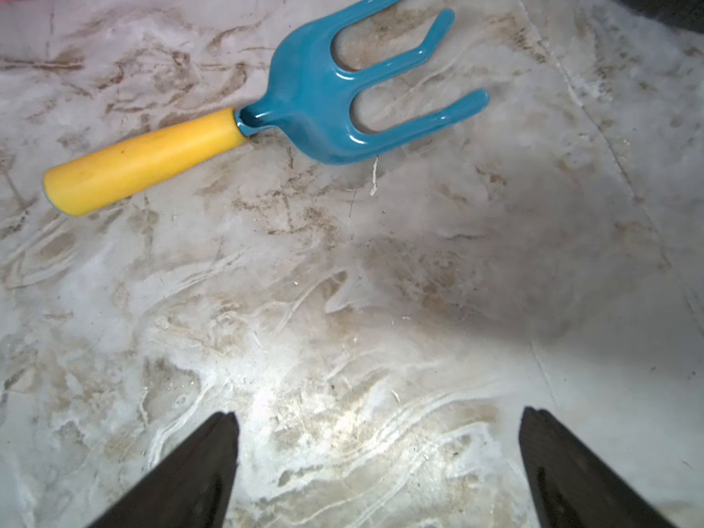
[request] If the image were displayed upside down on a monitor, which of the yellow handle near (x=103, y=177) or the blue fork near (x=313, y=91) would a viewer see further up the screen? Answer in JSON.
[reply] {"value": "the yellow handle"}
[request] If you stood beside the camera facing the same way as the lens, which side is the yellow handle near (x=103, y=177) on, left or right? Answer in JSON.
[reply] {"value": "left"}
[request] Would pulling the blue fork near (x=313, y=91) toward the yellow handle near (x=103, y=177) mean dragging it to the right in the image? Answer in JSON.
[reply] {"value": "no"}
